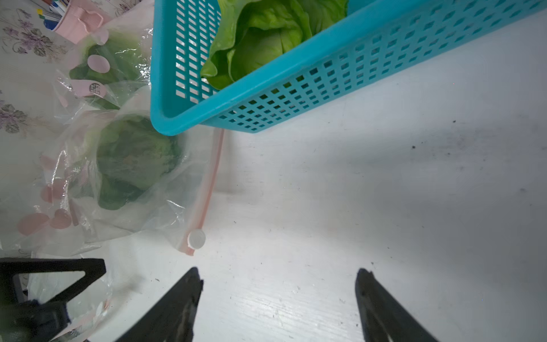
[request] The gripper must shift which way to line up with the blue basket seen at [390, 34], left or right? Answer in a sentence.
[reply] I'd say right.
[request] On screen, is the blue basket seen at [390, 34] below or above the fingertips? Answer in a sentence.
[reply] The blue basket seen at [390, 34] appears above the fingertips in the 2D image.
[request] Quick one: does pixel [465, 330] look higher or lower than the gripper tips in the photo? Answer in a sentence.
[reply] Pixel [465, 330] is lower in the photo.
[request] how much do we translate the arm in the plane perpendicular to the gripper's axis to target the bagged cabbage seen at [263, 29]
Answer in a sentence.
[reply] 13 millimeters to the left and 116 millimeters up should do it.
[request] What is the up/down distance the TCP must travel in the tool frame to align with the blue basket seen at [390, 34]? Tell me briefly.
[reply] Roughly 106 millimeters up.
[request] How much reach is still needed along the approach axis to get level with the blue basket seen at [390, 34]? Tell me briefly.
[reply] Looks like 89 millimeters.
